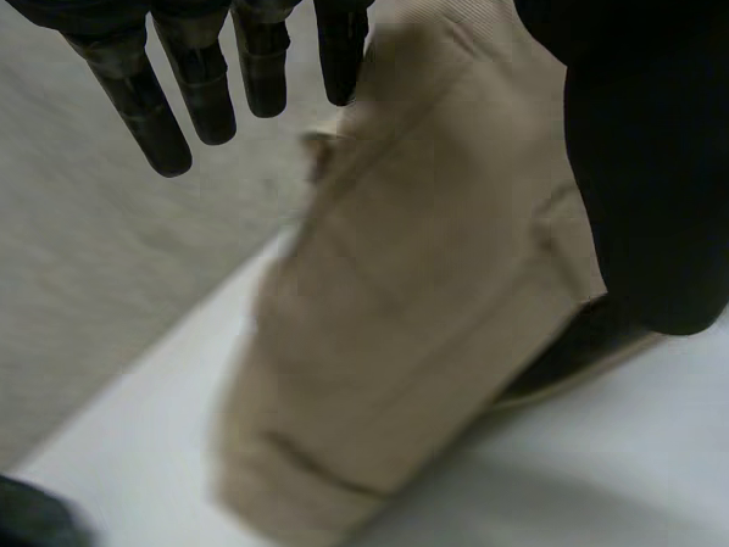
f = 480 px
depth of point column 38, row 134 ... 0.58 meters
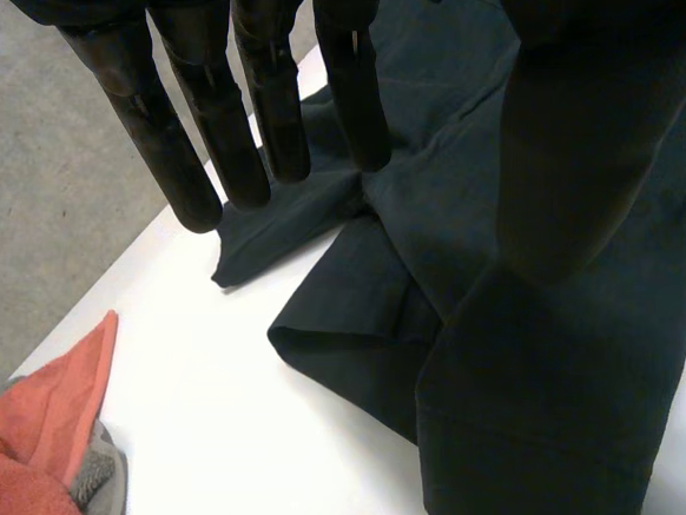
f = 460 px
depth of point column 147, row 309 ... 0.50 meters
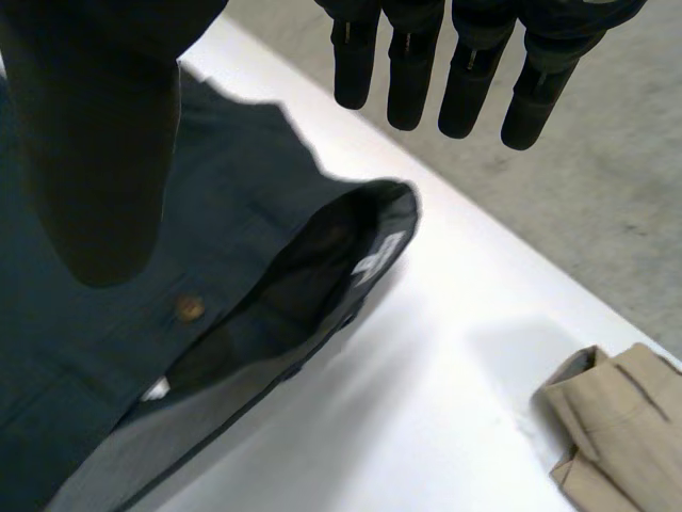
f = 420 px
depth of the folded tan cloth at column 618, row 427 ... 0.29 meters
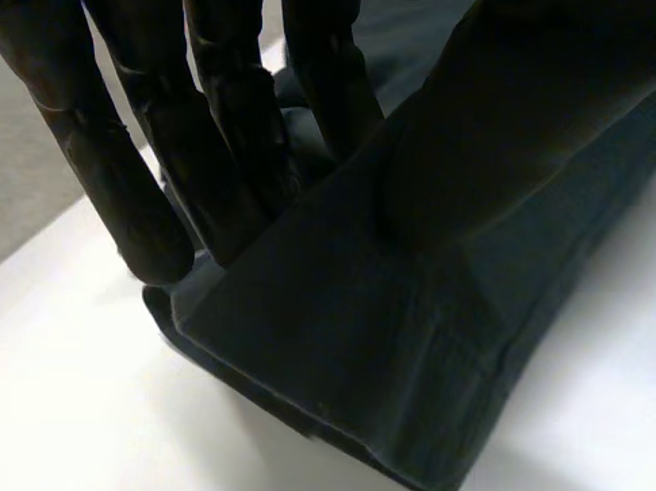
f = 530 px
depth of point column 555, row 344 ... 0.20 meters
